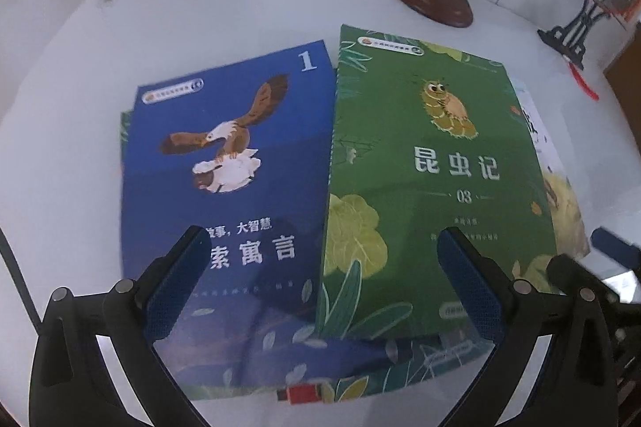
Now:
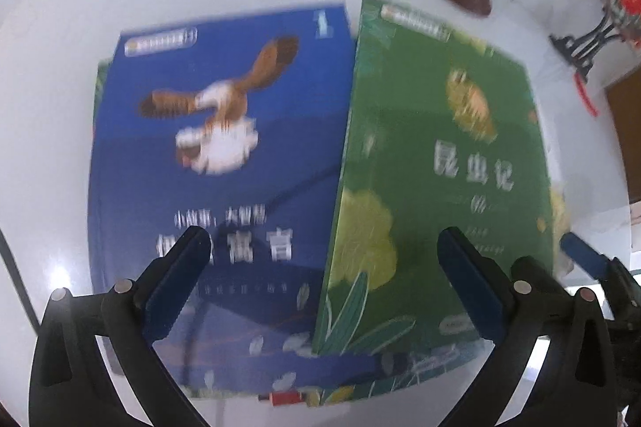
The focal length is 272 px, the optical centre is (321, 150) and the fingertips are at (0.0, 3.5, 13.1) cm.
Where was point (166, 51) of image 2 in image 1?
[178, 96]
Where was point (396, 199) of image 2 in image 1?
[381, 198]
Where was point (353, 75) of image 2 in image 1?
[335, 99]
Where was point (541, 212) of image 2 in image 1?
[535, 197]
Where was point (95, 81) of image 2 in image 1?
[120, 129]
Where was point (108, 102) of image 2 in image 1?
[133, 145]
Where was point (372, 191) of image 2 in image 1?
[358, 194]
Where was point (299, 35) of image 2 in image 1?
[288, 74]
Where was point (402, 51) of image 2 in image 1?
[379, 72]
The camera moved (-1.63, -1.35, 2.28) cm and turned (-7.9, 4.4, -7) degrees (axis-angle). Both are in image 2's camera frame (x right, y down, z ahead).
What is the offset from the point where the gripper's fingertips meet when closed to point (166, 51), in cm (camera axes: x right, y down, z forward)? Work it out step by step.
Match in image 1: (178, 96)
Lens distortion: too large to triangulate
Estimated depth ≈ 14.5 cm
Right of the camera ≈ -9.9 cm
Down from the camera ≈ -6.3 cm
Offset = (right, down, depth) - fingertips = (-9.9, -6.3, 14.5) - (0.0, 3.5, 13.1) = (-9.9, -9.8, 1.4) cm
Between the fingers? no
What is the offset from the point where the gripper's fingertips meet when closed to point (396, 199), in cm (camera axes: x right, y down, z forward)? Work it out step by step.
Match in image 1: (381, 198)
Lens distortion: small
Without the rotation = (381, 198) rotated by (7.9, -4.4, 7) degrees = (355, 165)
Disparity in x = 355 - 396 = -41 px
Pixels from centre = 355 - 321 = 34 px
Depth = (focal length · move right - pixels from centre · move ahead) / disparity = (272 · (-1.63) - 34 · 2.28) / (-41) = (-443.36 - 77.52) / (-41) = -520.88 / (-41) = 12.7 cm
Right of the camera = (x - centre x) · depth / focal length = (396 - 321) · 12.7 / 272 = 3.5 cm
Down from the camera = (y - centre y) · depth / focal length = (199 - 150) · 12.7 / 272 = 2.3 cm
Offset = (right, down, depth) - fingertips = (3.5, 2.3, 12.7) - (0.0, 3.5, 13.1) = (3.5, -1.2, -0.4) cm
Between the fingers? maybe
